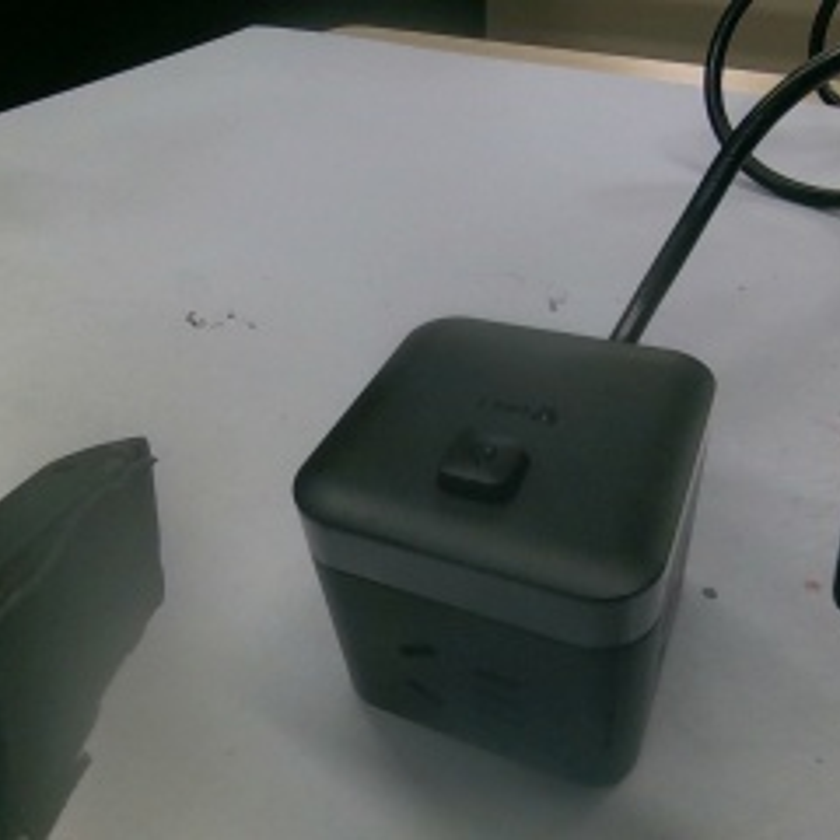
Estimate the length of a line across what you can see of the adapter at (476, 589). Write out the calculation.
True span ≈ 7.6 cm
Endpoints: (451, 732), (524, 329)
Span in the image = sqrt((524 - 451)^2 + (732 - 329)^2) = 410 px
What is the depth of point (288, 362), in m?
0.25
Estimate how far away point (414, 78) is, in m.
0.47
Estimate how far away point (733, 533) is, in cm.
17.6
